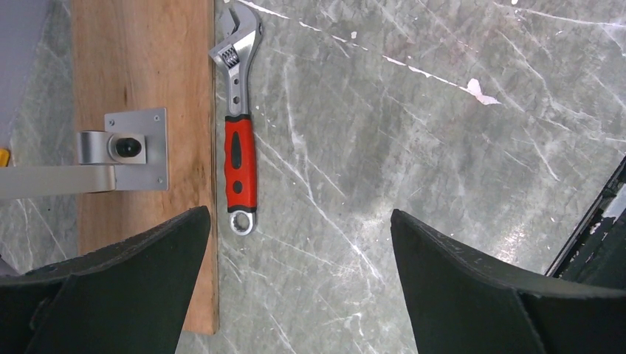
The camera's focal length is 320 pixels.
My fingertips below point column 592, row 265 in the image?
no
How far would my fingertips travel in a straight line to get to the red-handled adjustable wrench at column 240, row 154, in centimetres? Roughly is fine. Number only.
22
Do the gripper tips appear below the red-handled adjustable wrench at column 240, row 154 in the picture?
yes
